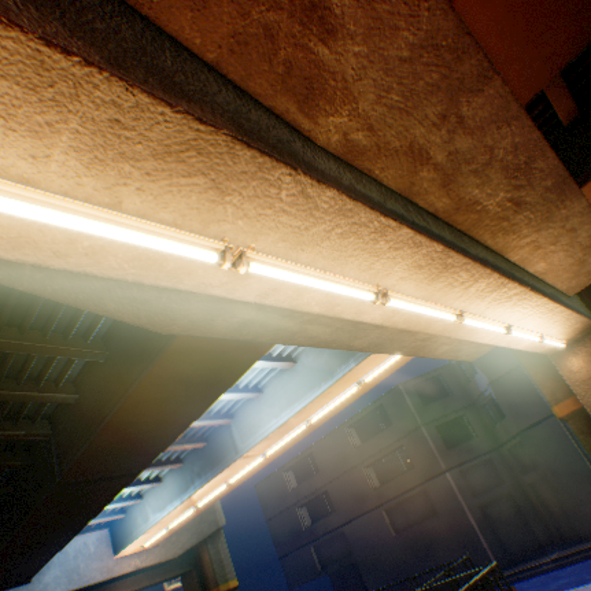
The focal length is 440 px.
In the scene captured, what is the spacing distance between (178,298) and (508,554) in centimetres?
2583

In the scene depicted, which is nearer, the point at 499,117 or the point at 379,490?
the point at 499,117

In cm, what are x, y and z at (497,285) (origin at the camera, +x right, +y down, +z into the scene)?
(313, -12, 666)

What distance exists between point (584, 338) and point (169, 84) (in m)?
12.4

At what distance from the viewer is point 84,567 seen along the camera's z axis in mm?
18147

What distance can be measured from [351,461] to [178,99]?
29938mm

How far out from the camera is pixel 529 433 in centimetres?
2178

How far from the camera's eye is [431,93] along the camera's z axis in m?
4.15

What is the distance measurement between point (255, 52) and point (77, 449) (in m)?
9.25

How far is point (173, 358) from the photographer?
7.74 meters

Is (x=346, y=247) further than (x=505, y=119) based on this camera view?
No

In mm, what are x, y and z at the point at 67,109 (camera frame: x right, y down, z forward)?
(-1204, -973, 2550)

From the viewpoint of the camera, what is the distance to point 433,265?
5400 millimetres

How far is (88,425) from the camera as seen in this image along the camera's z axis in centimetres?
941

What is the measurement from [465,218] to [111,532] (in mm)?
21107

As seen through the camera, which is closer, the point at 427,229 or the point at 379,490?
the point at 427,229

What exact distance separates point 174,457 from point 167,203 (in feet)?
49.0

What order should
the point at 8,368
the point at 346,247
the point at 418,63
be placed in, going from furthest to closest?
the point at 8,368 → the point at 346,247 → the point at 418,63

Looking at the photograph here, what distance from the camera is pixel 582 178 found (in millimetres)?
8266

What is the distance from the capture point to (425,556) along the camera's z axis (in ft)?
80.5

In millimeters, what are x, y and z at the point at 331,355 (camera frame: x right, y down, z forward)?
(1011, 1714, 11960)

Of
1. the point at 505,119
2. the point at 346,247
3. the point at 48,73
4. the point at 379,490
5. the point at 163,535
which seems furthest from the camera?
the point at 379,490

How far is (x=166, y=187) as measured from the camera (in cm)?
315
